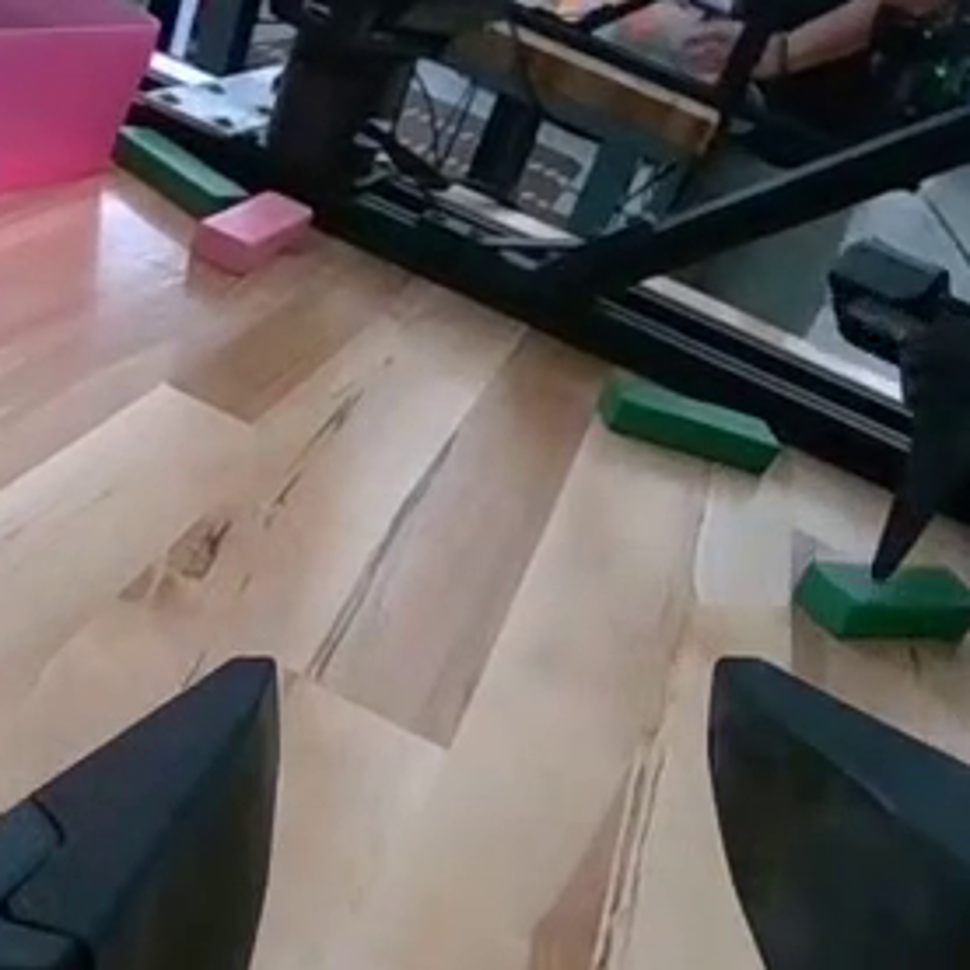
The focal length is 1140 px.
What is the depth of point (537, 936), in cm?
23.4
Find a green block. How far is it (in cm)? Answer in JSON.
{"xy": [649, 414], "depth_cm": 46.6}
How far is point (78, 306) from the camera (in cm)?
39.7
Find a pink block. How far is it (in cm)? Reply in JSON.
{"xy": [243, 232], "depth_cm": 47.1}
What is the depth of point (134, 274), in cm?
43.1
